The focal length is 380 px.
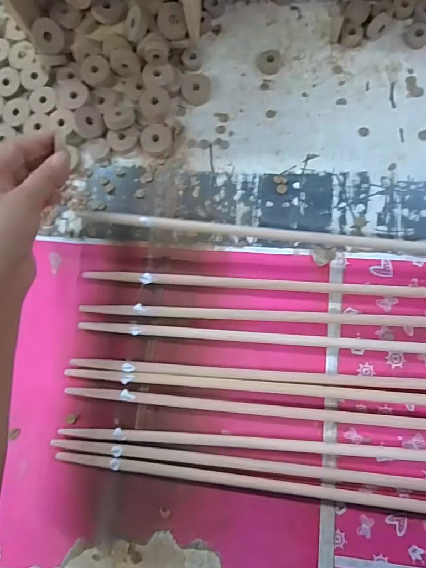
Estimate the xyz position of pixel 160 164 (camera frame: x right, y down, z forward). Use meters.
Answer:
(-0.060, -0.137, 0.446)

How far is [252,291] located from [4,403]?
254mm

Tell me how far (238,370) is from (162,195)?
0.214 metres

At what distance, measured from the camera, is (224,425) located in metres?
0.384

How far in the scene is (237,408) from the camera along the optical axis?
38.6cm

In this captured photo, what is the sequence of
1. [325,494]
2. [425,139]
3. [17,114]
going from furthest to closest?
1. [17,114]
2. [425,139]
3. [325,494]

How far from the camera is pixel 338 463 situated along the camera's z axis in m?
0.362

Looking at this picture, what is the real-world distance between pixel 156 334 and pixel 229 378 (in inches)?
3.52

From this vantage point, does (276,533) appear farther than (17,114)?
No

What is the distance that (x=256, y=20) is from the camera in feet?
1.551

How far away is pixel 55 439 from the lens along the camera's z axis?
0.388 meters

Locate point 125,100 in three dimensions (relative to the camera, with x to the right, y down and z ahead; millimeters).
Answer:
(-105, -219, 468)

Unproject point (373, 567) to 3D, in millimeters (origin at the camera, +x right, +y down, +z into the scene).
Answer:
(149, 264, 342)

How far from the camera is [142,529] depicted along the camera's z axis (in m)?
0.365

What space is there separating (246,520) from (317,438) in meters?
0.106

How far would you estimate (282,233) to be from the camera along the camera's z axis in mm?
416

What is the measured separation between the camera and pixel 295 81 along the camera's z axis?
44.8cm

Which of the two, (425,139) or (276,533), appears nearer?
(276,533)

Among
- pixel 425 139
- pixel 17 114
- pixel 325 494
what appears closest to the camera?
pixel 325 494

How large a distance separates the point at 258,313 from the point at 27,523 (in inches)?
12.61

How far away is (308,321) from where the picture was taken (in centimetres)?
39.5

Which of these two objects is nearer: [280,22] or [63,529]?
[63,529]

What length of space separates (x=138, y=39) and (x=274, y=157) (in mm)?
202
